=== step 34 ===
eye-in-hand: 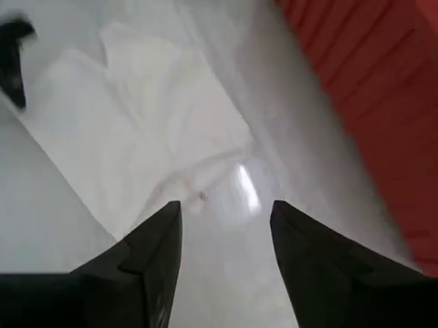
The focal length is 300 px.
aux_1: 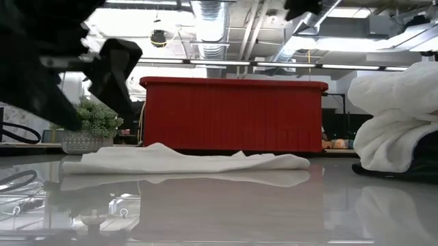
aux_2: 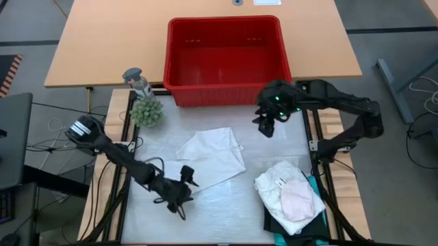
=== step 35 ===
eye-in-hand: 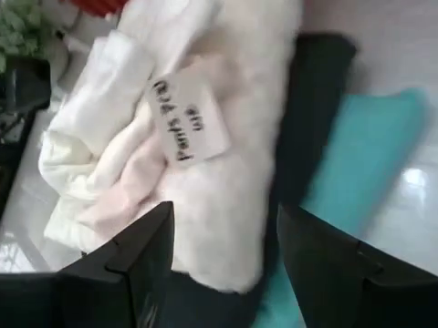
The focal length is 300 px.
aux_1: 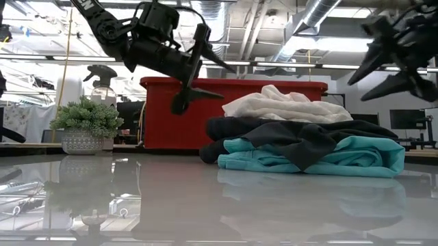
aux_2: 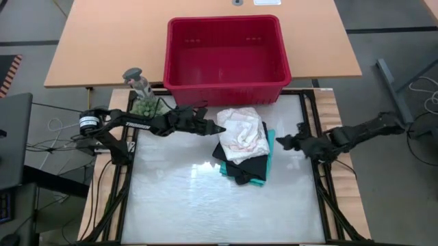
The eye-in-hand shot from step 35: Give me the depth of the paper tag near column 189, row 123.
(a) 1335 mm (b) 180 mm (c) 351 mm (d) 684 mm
b
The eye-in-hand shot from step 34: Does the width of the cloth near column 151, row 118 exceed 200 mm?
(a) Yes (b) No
a
